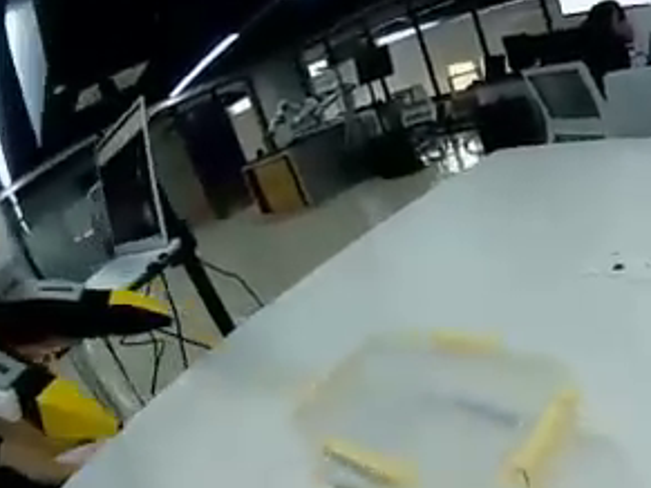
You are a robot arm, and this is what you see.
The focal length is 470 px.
Please report the distance between the lens and the spot at (587,256).
[A] 18.5 in
[B] 12.9 in
Answer: A
In this image, is the spot at (249,370) over 9.5 in away from the camera?
[A] No
[B] Yes
Answer: B
depth of the spot at (493,25)
[A] 363.7 in
[B] 774.2 in
[C] 170.9 in
[D] 1648.0 in
Answer: C
